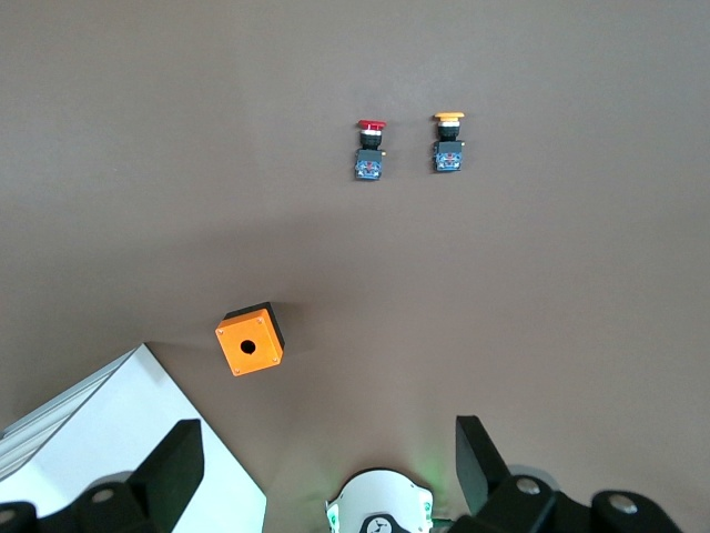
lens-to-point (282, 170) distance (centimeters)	60.7
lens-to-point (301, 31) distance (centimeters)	55.9
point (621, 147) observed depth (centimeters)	61.2
